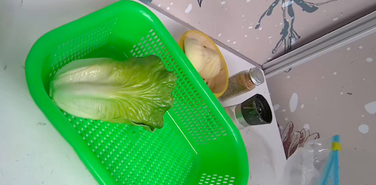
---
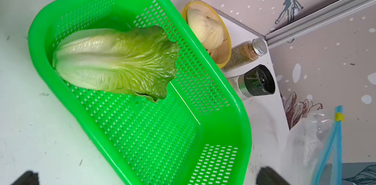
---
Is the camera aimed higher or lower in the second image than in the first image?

lower

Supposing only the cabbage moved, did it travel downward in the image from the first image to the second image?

no

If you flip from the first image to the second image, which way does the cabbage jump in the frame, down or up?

up

